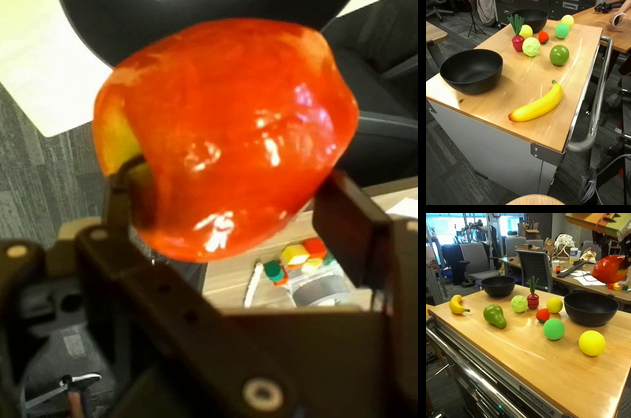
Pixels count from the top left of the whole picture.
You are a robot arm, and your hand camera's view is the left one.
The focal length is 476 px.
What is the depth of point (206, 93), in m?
0.13
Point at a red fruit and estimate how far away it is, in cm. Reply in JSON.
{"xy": [231, 136], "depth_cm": 12.6}
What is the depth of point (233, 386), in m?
0.07
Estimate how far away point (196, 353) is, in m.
0.07
